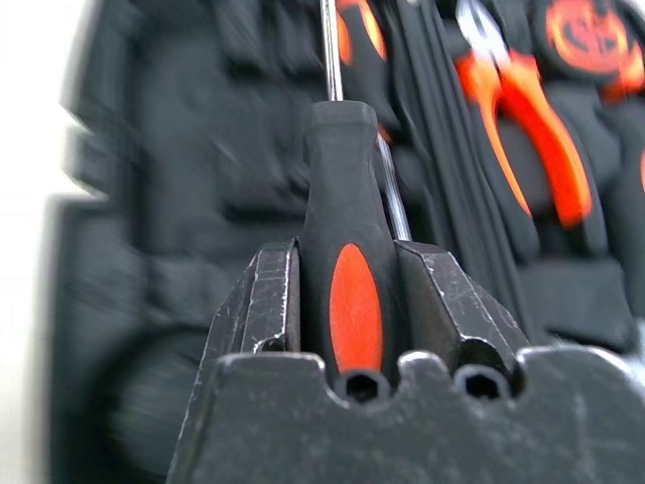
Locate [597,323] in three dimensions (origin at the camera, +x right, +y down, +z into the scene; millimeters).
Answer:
(106, 32, 154)

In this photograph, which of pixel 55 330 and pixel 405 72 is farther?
pixel 405 72

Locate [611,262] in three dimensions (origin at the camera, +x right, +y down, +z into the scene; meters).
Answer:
(0.119, 0.010, 0.165)

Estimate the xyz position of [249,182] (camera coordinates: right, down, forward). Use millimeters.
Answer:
(-27, -21, 151)

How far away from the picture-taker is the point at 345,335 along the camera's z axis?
7.3cm

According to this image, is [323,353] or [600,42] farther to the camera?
[600,42]

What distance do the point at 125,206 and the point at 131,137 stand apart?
3.1 cm

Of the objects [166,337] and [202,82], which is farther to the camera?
[202,82]

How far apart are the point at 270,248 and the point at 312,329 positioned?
0.86 inches

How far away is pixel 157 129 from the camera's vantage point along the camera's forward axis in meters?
0.170

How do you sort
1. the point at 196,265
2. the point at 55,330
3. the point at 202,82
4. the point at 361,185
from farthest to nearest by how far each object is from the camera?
1. the point at 202,82
2. the point at 196,265
3. the point at 55,330
4. the point at 361,185

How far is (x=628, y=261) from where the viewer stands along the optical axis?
16.5 centimetres

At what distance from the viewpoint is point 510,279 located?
0.151 metres

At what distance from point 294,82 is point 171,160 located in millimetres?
69

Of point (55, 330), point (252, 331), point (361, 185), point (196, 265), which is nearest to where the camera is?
point (252, 331)

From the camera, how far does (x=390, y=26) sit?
196mm

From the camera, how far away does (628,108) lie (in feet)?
0.657

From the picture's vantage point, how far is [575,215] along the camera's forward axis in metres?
0.171

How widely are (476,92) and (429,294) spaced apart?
0.149m

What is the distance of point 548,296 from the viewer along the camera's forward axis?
0.154m

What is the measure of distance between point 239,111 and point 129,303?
0.085 meters

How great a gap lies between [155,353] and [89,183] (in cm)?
6.1

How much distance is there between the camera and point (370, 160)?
9.9 centimetres
